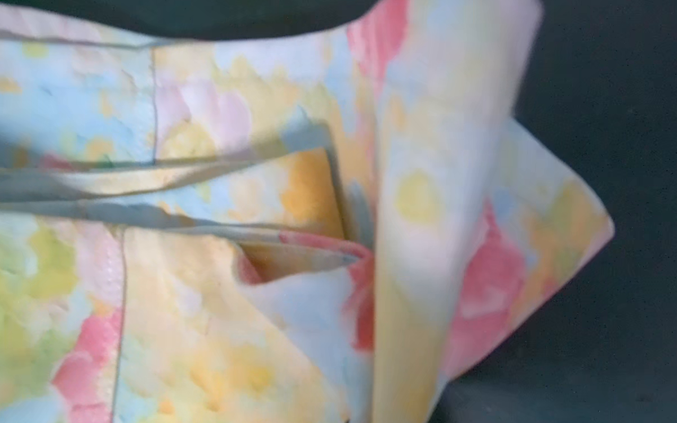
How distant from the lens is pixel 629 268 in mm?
106

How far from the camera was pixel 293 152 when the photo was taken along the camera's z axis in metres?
0.111

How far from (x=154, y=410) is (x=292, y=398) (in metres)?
0.042

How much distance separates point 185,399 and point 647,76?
6.28 inches

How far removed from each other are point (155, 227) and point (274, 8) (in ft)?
0.251

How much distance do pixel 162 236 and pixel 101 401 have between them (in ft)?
0.167

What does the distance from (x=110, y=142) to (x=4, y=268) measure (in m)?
0.048

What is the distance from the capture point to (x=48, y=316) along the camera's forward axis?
0.119 metres

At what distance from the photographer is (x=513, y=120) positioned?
11.4 cm

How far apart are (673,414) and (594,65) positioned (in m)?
0.098

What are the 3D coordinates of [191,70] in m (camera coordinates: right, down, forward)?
(-0.044, -0.039, 0.119)

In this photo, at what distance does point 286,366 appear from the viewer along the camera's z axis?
106 millimetres

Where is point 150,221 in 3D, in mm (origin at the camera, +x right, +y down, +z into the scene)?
(-56, 3, 116)

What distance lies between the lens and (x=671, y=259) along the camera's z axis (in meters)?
0.103

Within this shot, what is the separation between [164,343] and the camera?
0.369 ft

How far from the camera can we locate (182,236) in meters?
0.112

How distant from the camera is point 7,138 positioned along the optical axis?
128 mm

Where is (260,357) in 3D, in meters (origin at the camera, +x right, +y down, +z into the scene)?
(-0.022, 0.039, 0.107)
